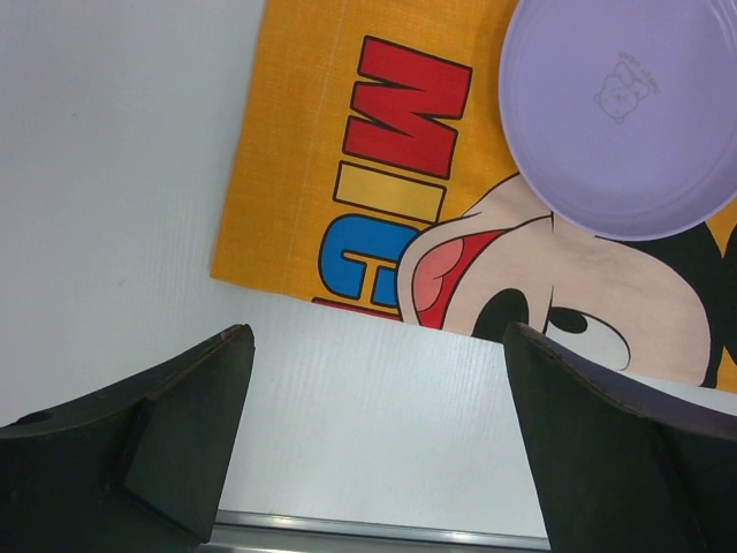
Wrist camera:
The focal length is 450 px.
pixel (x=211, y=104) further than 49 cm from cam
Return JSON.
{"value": false}

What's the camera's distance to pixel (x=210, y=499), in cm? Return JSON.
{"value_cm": 11.3}

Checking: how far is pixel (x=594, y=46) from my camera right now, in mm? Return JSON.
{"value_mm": 298}

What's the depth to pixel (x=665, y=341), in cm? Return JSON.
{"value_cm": 34.6}

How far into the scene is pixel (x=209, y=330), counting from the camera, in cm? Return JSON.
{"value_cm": 30.8}

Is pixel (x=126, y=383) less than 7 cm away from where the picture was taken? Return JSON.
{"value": false}

